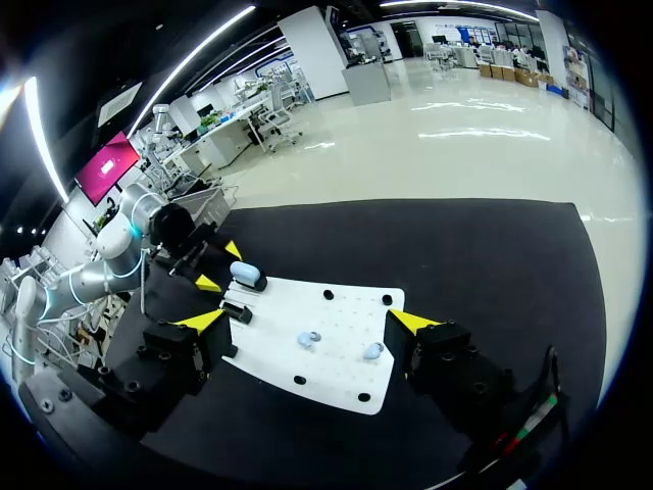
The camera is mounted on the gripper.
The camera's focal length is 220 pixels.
Input: How far is the earbuds seen at (307, 338) away from point (373, 99)?
A. 418.7 cm B. 288.8 cm C. 607.1 cm
Output: A.
Input: closest to cam between the earbuds seen at (307, 338) and the board seen at (337, 383)?
A. the board B. the earbuds
Output: A.
Input: Need to know the nearer one: point (369, 101) or point (406, 272).
A. point (369, 101) B. point (406, 272)
Output: B.
Input: Could you work out the distance between point (356, 292) and the board seen at (337, 383)?
A. 6.2 cm B. 8.7 cm C. 12.3 cm
Output: C.
Input: Given point (356, 292) and point (373, 99), return the one farther from the camera.
A. point (356, 292) B. point (373, 99)
Output: B.
Input: Find the difference in distance from the camera, point (454, 219) versus point (484, 287).
A. 4.0 cm B. 8.3 cm
Output: B.
Input: I want to know how far point (206, 395) is from the camera.
A. 24.0 cm B. 11.0 cm C. 5.1 cm D. 52.2 cm
Output: A.
